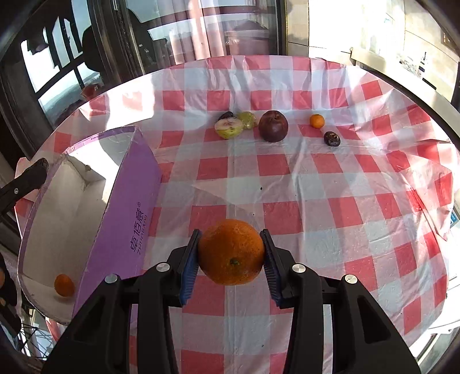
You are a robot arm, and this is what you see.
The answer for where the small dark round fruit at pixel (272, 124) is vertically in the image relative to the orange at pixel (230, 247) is up.
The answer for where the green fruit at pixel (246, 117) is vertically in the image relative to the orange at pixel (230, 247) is up.
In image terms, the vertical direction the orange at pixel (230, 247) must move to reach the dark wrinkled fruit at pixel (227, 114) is up.
